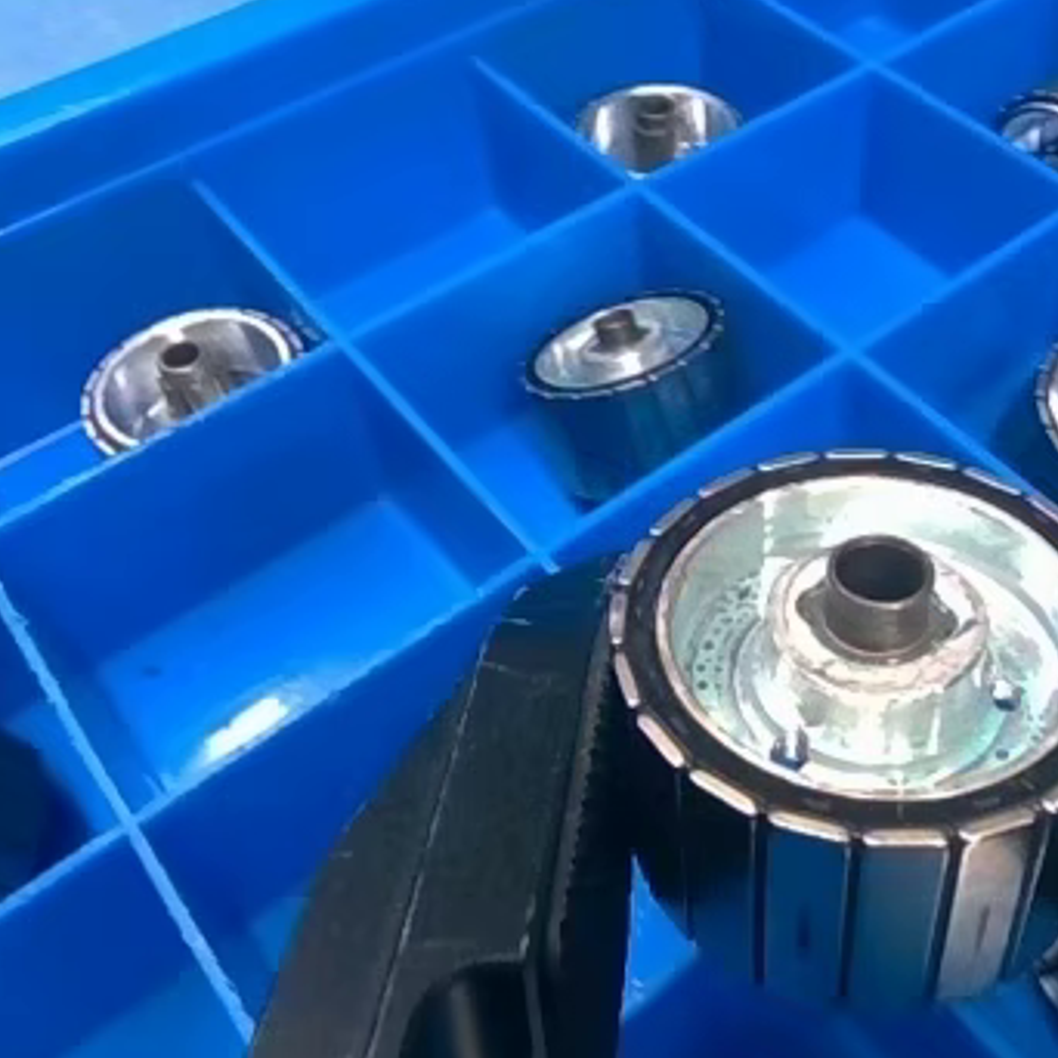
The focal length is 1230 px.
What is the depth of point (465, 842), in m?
0.063
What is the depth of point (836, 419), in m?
0.176
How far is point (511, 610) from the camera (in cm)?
8.4
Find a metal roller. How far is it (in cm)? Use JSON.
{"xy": [886, 666], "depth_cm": 7.7}
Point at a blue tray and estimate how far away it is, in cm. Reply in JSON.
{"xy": [218, 620], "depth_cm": 18.0}
